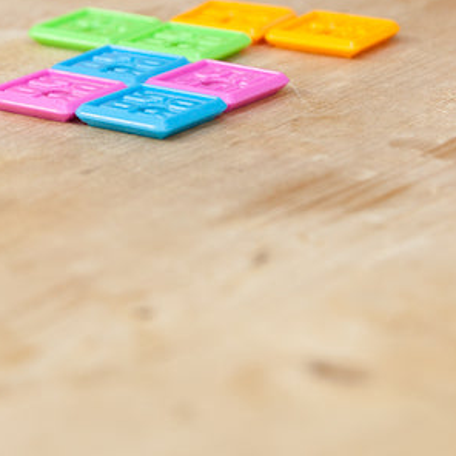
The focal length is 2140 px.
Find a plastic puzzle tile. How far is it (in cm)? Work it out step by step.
Position in the image: (150, 111)
Opposite edges: (77, 113), (225, 108)
Apparent span = √((225 - 77)² + (113 - 108)²) = 148 px
Physical span ≈ 3.7 cm
Depth = focal length × physical span / apparent span = 2140 × 3.7 / 148 = 53.5 cm
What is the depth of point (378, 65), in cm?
57.8
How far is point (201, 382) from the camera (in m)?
0.442
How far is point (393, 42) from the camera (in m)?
0.595
